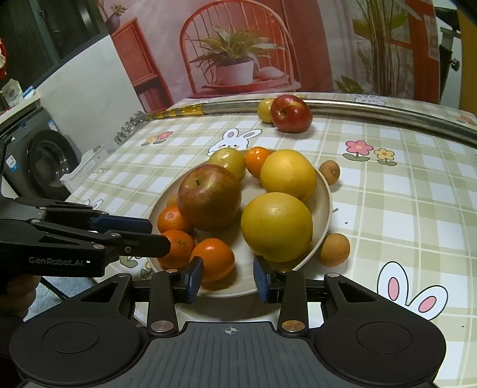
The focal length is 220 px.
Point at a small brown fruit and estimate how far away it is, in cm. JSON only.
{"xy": [335, 248], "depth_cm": 16.8}
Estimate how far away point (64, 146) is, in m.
1.236
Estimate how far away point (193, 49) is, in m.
0.687
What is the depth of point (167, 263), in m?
0.199
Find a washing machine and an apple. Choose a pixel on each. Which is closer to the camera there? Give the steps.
Washing machine: pixel (40, 155), depth ~ 112.2 cm
Apple: pixel (209, 195), depth ~ 20.1 cm
Depths: 20.1 < 112.2
Answer: apple
